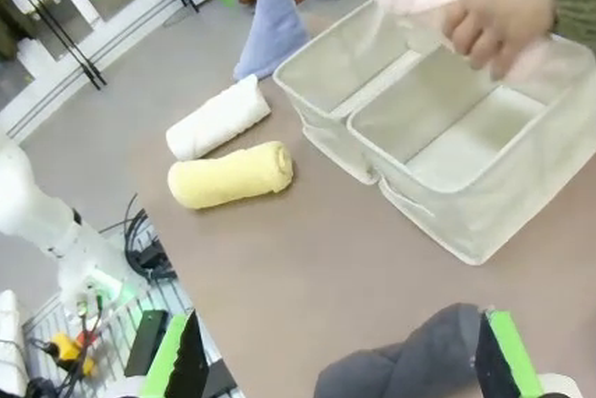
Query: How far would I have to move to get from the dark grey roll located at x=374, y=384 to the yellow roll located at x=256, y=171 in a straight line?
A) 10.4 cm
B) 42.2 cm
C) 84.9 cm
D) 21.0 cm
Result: B) 42.2 cm
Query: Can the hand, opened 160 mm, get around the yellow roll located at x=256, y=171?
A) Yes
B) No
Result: A) Yes
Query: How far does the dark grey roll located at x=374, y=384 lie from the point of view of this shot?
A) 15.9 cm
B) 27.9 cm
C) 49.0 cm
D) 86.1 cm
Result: C) 49.0 cm
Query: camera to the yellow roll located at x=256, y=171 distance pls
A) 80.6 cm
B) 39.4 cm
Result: A) 80.6 cm
